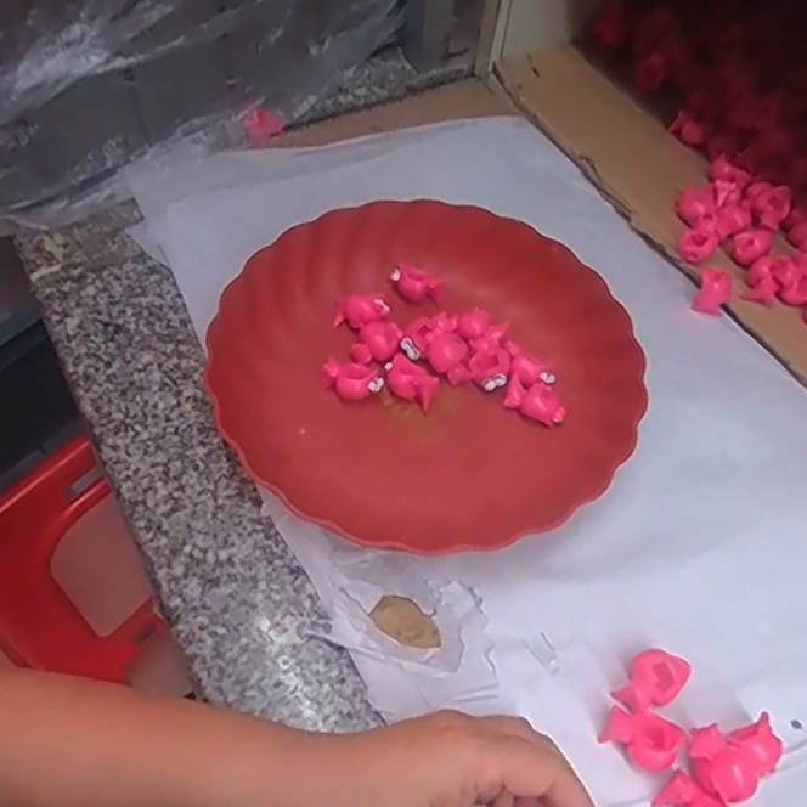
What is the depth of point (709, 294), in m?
0.47
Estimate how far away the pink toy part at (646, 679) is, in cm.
34.3
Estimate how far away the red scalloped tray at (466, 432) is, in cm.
42.1
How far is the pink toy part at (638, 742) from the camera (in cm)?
32.9
